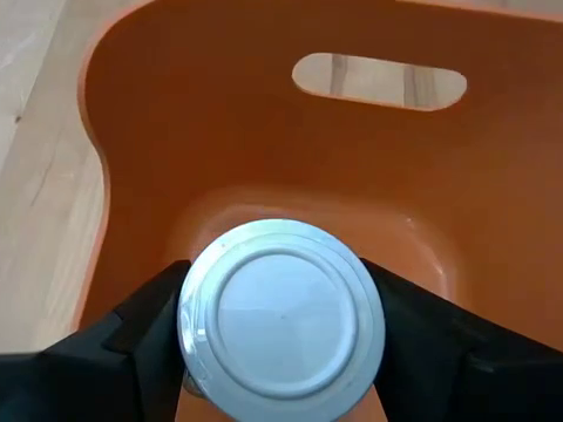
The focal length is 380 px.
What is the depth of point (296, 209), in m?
0.215
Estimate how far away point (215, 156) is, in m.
0.186
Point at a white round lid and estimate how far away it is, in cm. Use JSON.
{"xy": [279, 319], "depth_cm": 8.1}
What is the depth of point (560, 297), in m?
0.142
